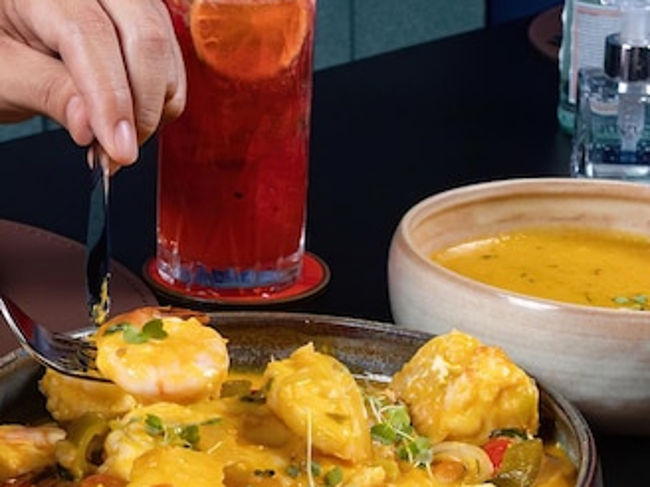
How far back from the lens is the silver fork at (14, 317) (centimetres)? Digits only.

88.1

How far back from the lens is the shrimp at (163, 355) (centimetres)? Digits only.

83.6

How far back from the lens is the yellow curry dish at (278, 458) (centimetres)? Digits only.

81.6

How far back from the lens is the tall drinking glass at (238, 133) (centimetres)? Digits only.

101.5

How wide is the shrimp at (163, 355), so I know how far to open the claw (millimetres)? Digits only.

47

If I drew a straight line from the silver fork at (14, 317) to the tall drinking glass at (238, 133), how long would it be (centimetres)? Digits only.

18.2

